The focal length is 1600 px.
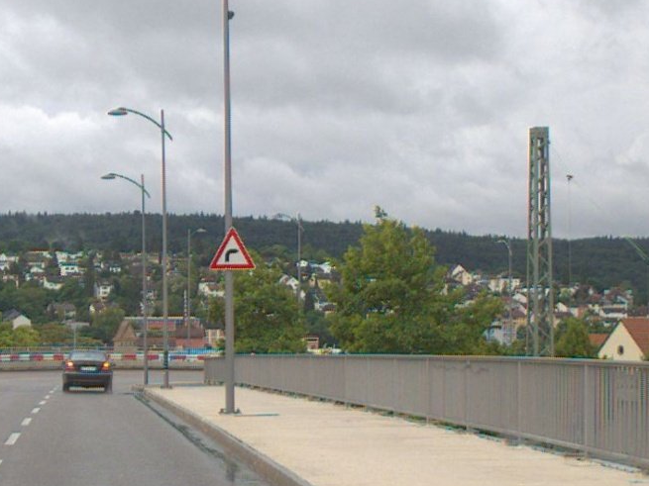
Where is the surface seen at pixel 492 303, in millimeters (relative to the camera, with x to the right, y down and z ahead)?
(5619, 1979, 55040)

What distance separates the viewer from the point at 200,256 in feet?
94.9

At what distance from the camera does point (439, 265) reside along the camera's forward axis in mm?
56540

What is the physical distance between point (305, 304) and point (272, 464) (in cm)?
4631

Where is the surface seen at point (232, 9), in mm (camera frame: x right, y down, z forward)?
(-1698, -4063, 29423)

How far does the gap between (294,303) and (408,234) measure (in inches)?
413

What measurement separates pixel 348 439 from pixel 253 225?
9.41 m

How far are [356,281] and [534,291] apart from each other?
31.2 ft

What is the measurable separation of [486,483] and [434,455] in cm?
306

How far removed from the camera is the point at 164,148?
169 ft

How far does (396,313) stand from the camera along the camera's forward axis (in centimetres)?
5392

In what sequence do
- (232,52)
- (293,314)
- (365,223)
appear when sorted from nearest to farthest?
1. (232,52)
2. (365,223)
3. (293,314)

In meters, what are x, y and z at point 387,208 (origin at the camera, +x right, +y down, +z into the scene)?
(2.16, -1.14, 56.29)

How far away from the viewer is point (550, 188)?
156ft

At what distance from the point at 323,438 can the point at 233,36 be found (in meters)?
11.0

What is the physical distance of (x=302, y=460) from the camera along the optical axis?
56.2ft

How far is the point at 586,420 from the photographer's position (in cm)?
1660

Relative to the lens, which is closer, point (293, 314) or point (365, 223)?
point (365, 223)

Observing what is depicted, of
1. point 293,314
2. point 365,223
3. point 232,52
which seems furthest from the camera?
point 293,314

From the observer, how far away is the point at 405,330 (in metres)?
53.3

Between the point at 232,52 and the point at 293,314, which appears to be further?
the point at 293,314

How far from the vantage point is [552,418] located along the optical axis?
1783 centimetres
